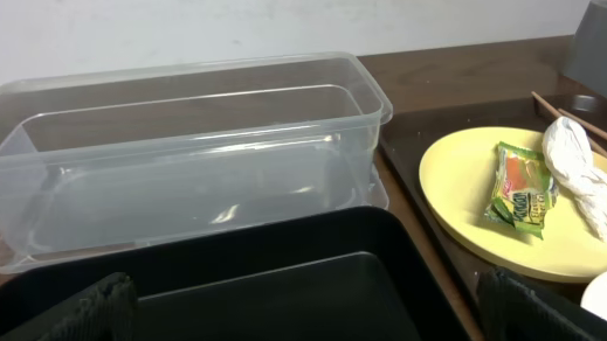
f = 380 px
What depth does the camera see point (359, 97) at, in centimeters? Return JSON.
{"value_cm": 31.8}

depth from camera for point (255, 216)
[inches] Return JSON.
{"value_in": 12.5}

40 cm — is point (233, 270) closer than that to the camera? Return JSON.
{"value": true}

